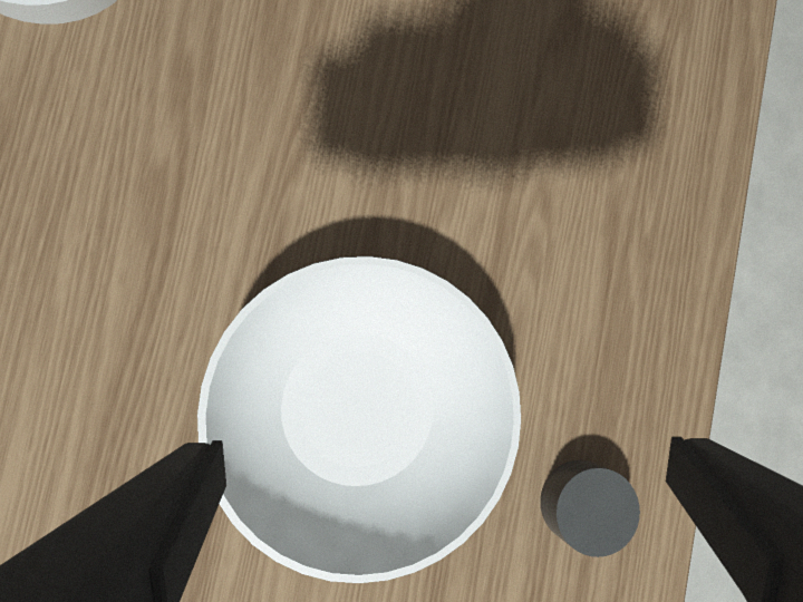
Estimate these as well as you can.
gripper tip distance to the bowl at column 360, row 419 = 18.2 centimeters.
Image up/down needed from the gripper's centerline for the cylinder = Down.
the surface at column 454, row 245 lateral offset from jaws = Right by 1.9 centimeters.
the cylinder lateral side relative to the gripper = Right.
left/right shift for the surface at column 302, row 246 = Left by 5.0 centimeters.
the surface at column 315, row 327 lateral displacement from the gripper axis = Left by 4.3 centimeters.
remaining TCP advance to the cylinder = 14.3 centimeters.
